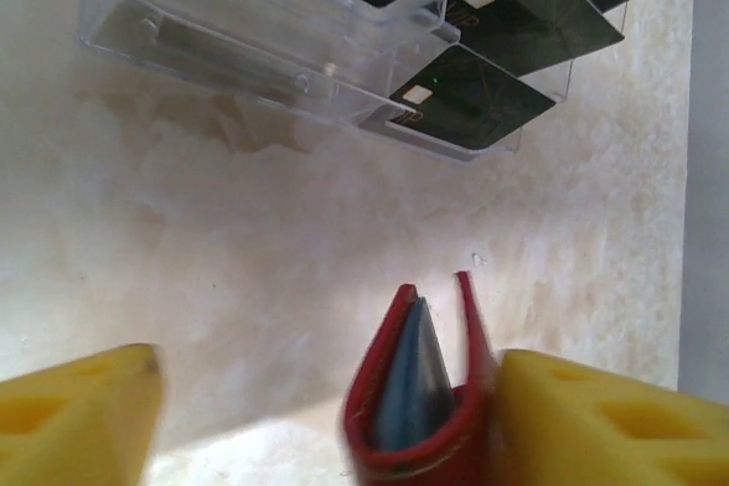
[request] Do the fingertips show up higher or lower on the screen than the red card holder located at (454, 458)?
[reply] higher
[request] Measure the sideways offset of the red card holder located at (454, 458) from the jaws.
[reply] right by 0.8 inches
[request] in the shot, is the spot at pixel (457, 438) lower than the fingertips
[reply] yes
